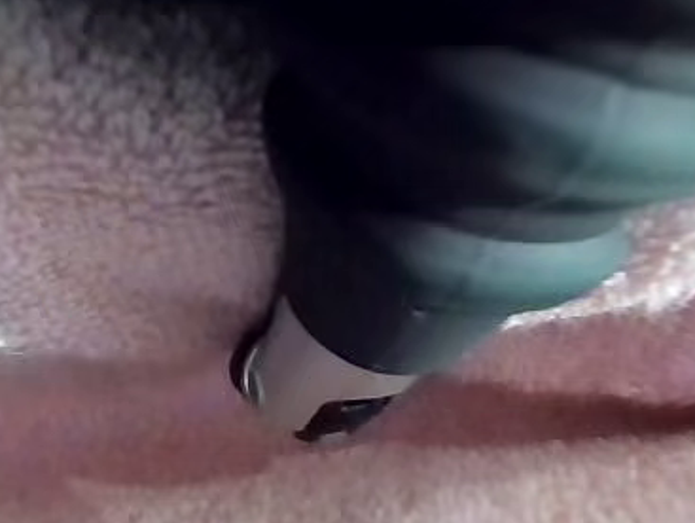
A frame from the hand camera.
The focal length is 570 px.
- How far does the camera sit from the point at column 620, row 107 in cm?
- 6.7 centimetres.
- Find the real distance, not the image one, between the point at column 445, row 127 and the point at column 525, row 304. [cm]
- 2.9 centimetres.
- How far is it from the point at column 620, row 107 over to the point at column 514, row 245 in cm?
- 2.2 centimetres.
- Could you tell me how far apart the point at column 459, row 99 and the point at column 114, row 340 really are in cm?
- 7.4 centimetres.
